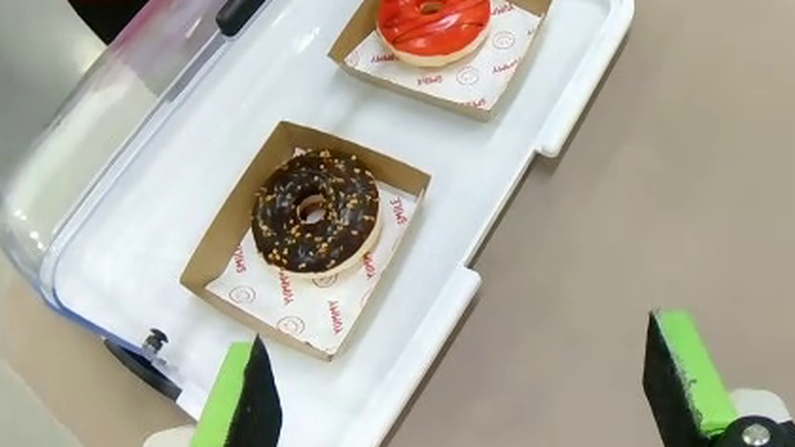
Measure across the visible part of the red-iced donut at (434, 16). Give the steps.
Real size: about 8.7 cm
Edge pixels: (379, 16), (489, 16)
Apparent size = 489 - 379 = 110 px
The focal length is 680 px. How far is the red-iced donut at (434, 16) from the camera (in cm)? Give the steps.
Distance from the camera = focal length * real size / apparent size = 680 * 8.7 / 110 = 53.8 cm
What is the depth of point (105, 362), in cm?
45.4
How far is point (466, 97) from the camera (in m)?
0.519
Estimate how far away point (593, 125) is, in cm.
50.4
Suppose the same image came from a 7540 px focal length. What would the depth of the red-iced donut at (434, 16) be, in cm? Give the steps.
Distance from the camera = focal length * real size / apparent size = 7540 * 8.7 / 110 = 596.3 cm
